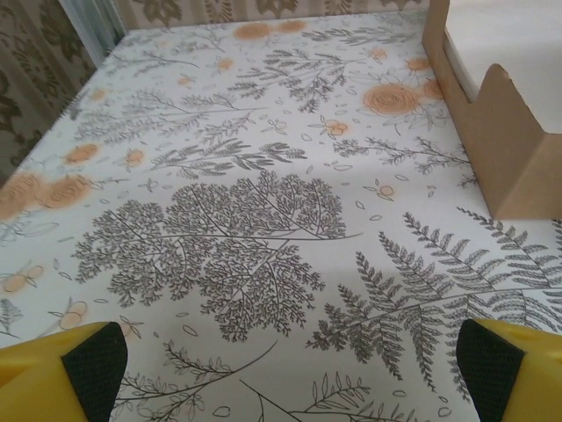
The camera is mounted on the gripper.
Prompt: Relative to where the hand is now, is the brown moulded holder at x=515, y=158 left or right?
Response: The lateral correction needed for the brown moulded holder at x=515, y=158 is to the right.

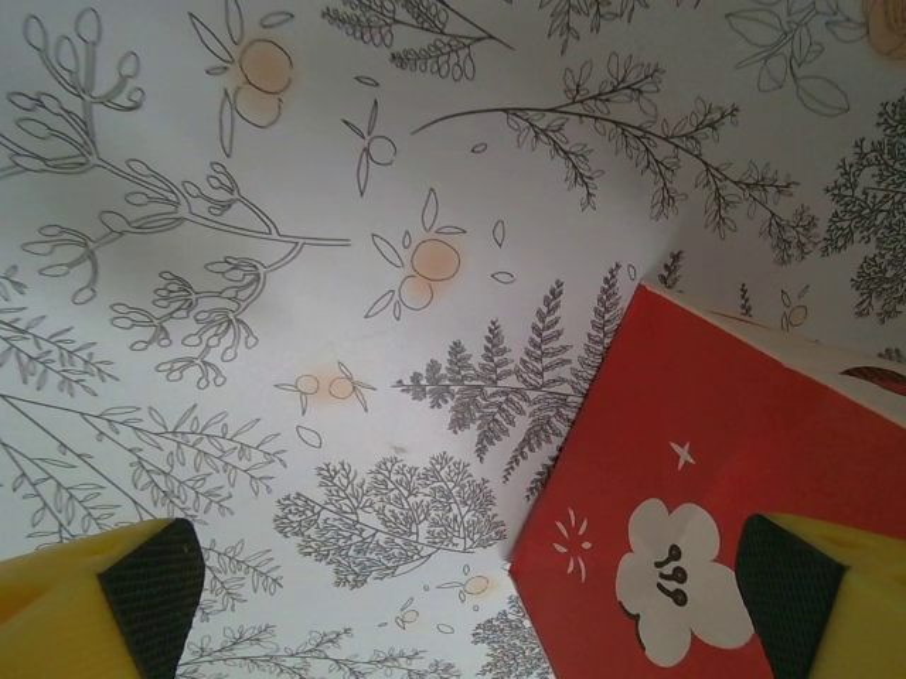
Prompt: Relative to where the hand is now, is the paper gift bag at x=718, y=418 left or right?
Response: The lateral correction needed for the paper gift bag at x=718, y=418 is to the right.

